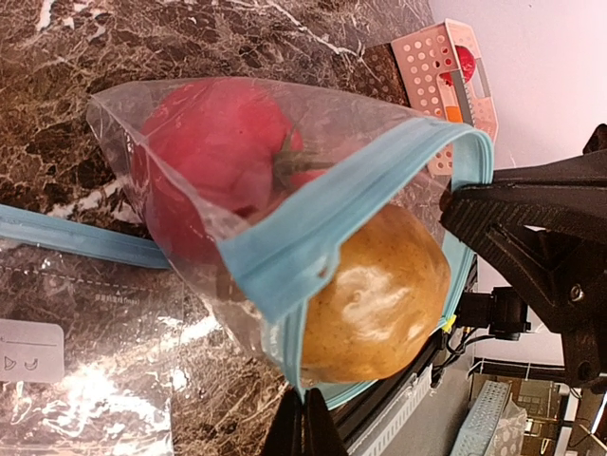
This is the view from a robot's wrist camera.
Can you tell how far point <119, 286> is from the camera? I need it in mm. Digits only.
136
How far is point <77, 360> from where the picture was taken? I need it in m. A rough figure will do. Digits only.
0.12
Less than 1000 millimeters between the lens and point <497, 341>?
Yes
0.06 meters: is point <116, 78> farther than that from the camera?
Yes
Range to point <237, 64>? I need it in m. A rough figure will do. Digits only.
0.19
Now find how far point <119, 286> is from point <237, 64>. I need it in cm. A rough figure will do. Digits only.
15
